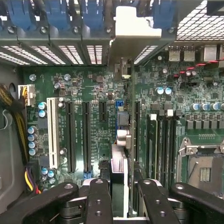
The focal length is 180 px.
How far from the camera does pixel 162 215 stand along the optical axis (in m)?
0.076

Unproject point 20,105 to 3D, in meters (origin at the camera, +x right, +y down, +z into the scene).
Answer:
(-0.086, -0.006, 0.170)

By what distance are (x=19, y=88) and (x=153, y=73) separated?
157mm

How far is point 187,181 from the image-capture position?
242 mm

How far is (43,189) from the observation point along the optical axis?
234 mm

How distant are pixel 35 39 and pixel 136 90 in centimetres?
14.0

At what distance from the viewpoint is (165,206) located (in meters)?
0.082

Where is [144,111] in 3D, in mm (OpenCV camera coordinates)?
(41, 0, 232)

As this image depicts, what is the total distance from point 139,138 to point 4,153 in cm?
15.3

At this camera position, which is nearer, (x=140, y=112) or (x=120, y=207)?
(x=120, y=207)

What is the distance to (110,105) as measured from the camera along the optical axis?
22.9 centimetres

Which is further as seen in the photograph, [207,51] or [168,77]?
[168,77]

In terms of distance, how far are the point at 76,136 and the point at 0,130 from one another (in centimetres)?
8.4

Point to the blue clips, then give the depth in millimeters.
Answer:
(57, 14), 101 millimeters

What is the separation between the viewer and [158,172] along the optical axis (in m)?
0.239

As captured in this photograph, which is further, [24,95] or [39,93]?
[39,93]

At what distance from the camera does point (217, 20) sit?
0.139m

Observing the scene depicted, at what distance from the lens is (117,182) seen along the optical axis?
0.119 metres

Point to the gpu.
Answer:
(120, 154)
